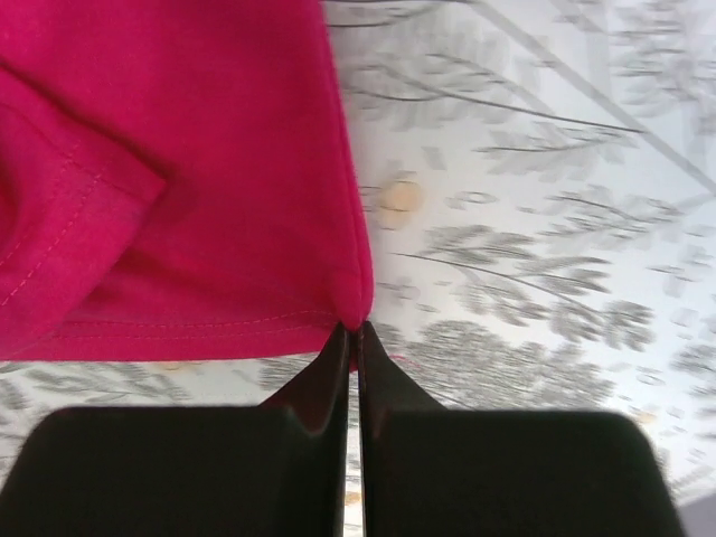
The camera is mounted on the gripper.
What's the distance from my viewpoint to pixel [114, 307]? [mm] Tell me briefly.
In this image, the depth of pixel [114, 307] is roughly 140 mm.

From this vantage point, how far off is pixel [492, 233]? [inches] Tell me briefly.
Pixel [492, 233] has a depth from the camera of 5.2 in.

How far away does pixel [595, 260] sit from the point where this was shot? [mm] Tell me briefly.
The depth of pixel [595, 260] is 142 mm.

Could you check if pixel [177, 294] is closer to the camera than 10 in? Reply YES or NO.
YES.

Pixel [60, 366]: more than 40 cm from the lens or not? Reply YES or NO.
NO.

